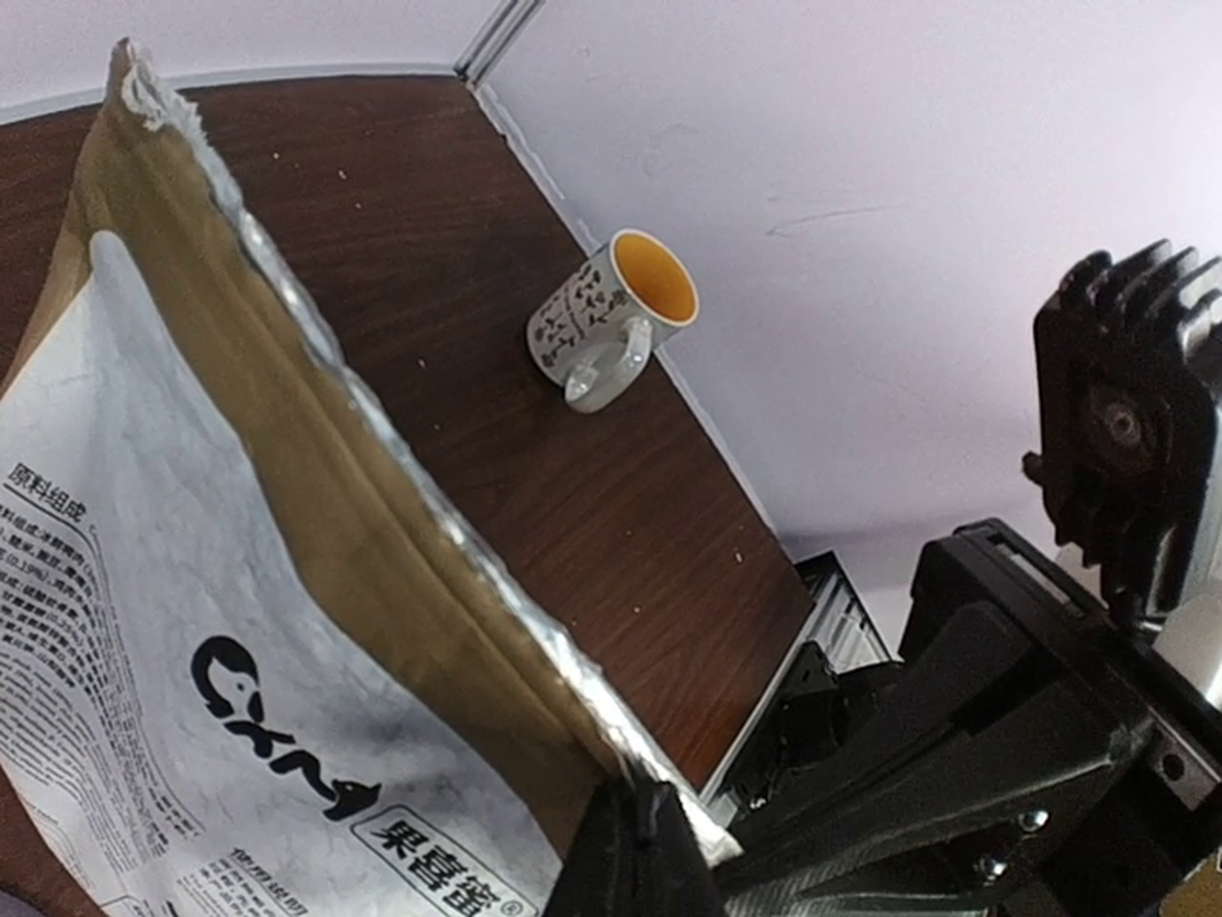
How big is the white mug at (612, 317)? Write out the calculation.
True span ≈ 13.8 cm
Edge pixels: (551, 379), (674, 256)
Span in pixels = √((674 - 551)² + (379 - 256)²) = 174 px
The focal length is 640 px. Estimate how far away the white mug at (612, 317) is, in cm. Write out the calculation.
Distance from the camera = focal length × true span / span in pixels = 640 × 13.8 / 174 = 50.8 cm
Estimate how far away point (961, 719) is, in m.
0.109
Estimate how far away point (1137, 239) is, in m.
0.406
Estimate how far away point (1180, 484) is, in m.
0.066
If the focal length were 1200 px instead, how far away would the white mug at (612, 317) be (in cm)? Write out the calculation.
Distance from the camera = focal length × true span / span in pixels = 1200 × 13.8 / 174 = 95.2 cm
